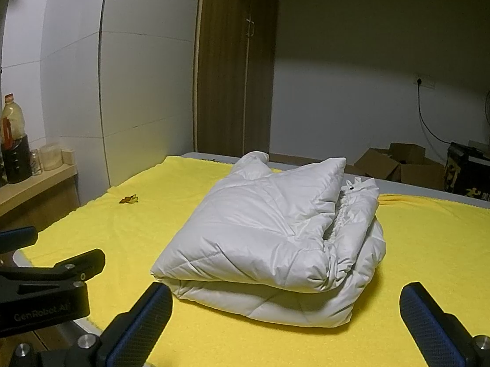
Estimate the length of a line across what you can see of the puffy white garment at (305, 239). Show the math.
Physical span ≈ 29.9 cm
Edge pixels: (182, 227), (385, 248)
Span in pixels = √((385 − 182)² + (248 − 227)²) = 204 px
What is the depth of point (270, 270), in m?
0.315
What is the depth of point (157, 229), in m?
0.554
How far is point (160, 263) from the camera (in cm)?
36.9
